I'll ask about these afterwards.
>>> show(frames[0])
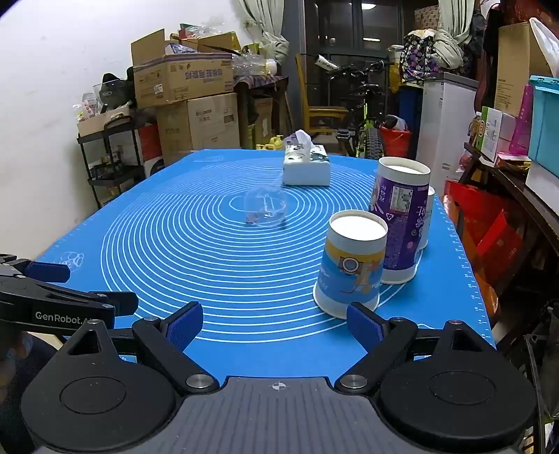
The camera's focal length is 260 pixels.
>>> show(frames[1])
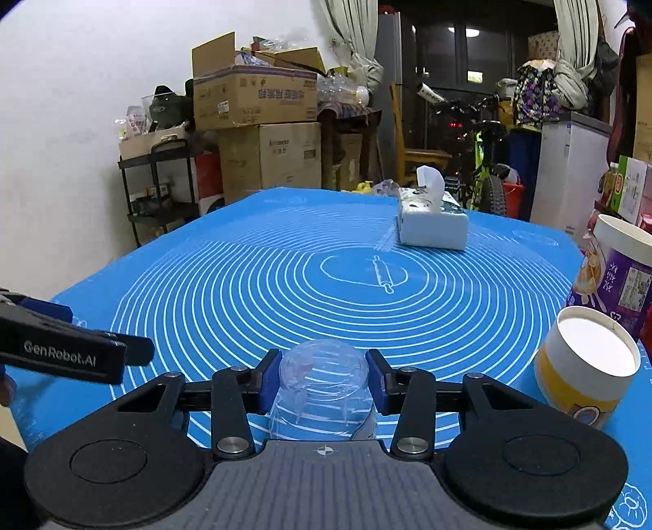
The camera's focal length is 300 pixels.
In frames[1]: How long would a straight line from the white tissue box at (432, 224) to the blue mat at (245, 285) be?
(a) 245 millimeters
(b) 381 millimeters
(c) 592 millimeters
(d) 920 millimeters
a
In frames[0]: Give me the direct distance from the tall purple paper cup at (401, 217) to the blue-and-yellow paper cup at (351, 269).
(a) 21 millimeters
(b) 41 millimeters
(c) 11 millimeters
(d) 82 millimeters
d
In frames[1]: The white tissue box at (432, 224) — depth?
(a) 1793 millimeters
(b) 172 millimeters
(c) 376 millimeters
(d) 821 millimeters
c
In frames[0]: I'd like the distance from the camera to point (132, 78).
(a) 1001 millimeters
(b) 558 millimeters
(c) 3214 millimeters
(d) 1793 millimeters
a
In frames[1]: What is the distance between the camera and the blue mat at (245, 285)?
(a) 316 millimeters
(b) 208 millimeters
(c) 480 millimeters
a
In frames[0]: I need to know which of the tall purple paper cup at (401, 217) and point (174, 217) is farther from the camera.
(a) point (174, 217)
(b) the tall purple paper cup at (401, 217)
a
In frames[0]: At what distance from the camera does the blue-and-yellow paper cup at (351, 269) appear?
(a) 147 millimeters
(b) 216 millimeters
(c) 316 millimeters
b
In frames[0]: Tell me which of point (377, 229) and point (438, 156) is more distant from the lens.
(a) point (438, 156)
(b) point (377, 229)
a
